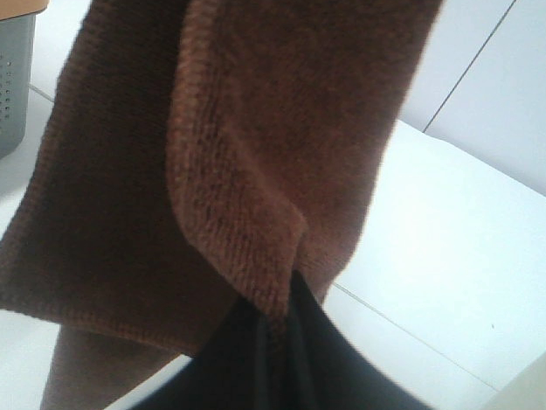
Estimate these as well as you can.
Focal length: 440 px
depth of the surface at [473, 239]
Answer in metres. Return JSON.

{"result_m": 0.669}

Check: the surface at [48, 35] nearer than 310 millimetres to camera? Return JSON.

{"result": false}

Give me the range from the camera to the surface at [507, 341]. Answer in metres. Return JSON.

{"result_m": 0.538}

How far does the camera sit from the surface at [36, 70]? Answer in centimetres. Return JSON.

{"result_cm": 60.9}

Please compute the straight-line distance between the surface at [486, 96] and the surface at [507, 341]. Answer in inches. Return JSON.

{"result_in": 16.6}

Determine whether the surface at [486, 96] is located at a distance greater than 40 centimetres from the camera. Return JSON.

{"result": true}

